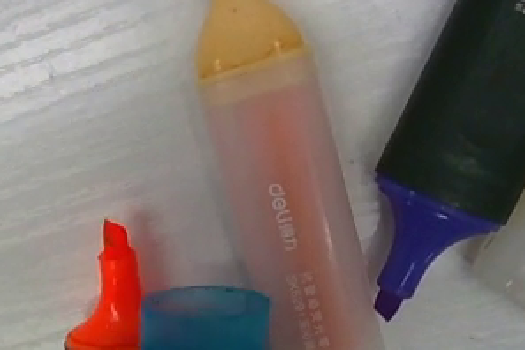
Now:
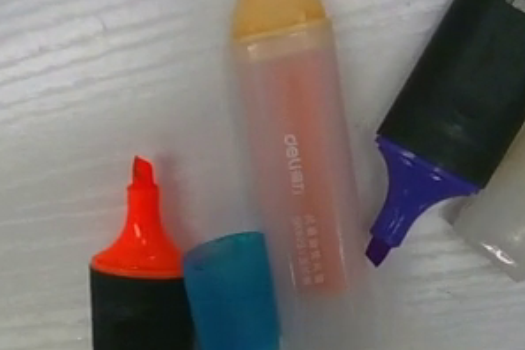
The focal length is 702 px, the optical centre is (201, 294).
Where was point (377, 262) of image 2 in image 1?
[388, 316]
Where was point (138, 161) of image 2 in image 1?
[109, 225]
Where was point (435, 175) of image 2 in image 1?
[447, 216]
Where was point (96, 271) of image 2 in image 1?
out of view
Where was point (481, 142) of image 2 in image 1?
[499, 174]
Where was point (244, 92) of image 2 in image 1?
[218, 138]
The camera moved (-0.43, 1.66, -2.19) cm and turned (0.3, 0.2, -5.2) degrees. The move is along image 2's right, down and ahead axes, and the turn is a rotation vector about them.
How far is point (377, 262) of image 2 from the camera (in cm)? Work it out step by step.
In image 1: (388, 316)
Lens distortion: small
Corrected for the turn = (388, 316) rotated by (-0.3, -0.2, 5.2) degrees = (382, 336)
Shift in y = 336 − 262 = 74 px
Pixels from centre = 336 − 294 = 42 px
Depth = (focal length × move down − pixels from centre × move ahead) / shift = (702 × 1.66 − 42 × (-2.19)) / 74 = (1165.32 − (-91.98)) / 74 = 1257.3 / 74 = 17.0 cm
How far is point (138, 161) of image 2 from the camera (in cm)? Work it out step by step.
In image 1: (109, 225)
Lens distortion: small
Corrected for the turn = (109, 225) rotated by (-0.3, -0.2, 5.2) degrees = (113, 221)
Shift in y = 221 − 161 = 60 px
Pixels from centre = 221 − 294 = -73 px
Depth = (focal length × move down − pixels from centre × move ahead) / shift = (702 × 1.66 − (-73) × (-2.19)) / 60 = (1165.32 − 159.87) / 60 = 1005.45 / 60 = 16.8 cm
